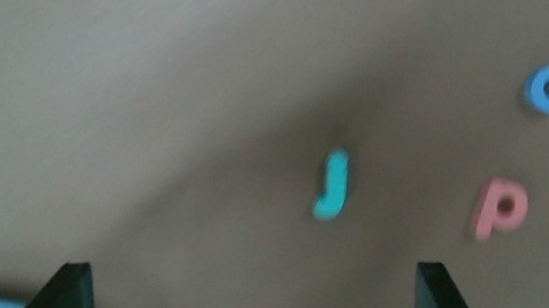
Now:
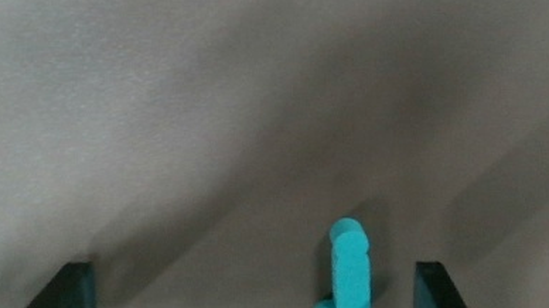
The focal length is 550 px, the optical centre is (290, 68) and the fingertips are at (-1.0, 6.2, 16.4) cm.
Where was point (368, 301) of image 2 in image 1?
[344, 197]
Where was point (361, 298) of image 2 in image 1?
[340, 195]
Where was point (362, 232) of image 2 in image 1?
[344, 158]
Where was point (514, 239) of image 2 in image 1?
[425, 174]
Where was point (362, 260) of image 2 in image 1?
[343, 173]
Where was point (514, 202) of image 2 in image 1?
[426, 154]
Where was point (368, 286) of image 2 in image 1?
[345, 188]
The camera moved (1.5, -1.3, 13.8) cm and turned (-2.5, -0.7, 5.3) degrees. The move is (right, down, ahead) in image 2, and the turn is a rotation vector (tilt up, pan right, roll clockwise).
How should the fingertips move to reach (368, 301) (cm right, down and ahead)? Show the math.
In image 1: (344, 197)
Lens distortion: small
Corrected for the turn = (344, 197) rotated by (2.5, 0.7, -5.3) degrees = (361, 166)
Disparity in y = 166 - 301 = -135 px
Pixels from centre = 166 - 68 = 98 px
Depth = (focal length · move down - pixels from centre · move ahead) / disparity = (550 · (-1.3) - 98 · 13.8) / (-135) = (-715 - 1352.4) / (-135) = -2067.4 / (-135) = 15.3 cm
Right of the camera = (x - centre x) · depth / focal length = (368 - 290) · 15.3 / 550 = 2.2 cm
Down from the camera = (y - centre y) · depth / focal length = (301 - 68) · 15.3 / 550 = 6.5 cm
From the fingertips = (right, down, depth) - fingertips = (2.2, 6.5, 15.3) - (-1.0, 6.2, 16.4) = (3.2, 0.3, -1.1) cm
Would closing now pinch that exact spot? maybe
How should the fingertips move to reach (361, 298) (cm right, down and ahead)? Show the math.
In image 1: (340, 195)
Lens distortion: small
Corrected for the turn = (340, 195) rotated by (2.5, 0.7, -5.3) degrees = (357, 165)
Disparity in y = 165 - 298 = -133 px
Pixels from centre = 165 - 68 = 97 px
Depth = (focal length · move down - pixels from centre · move ahead) / disparity = (550 · (-1.3) - 97 · 13.8) / (-133) = (-715 - 1338.6) / (-133) = -2053.6 / (-133) = 15.4 cm
Right of the camera = (x - centre x) · depth / focal length = (361 - 290) · 15.4 / 550 = 2.0 cm
Down from the camera = (y - centre y) · depth / focal length = (298 - 68) · 15.4 / 550 = 6.4 cm
From the fingertips = (right, down, depth) - fingertips = (2.0, 6.4, 15.4) - (-1.0, 6.2, 16.4) = (3.0, 0.2, -1.0) cm
Would closing now pinch that exact spot? maybe
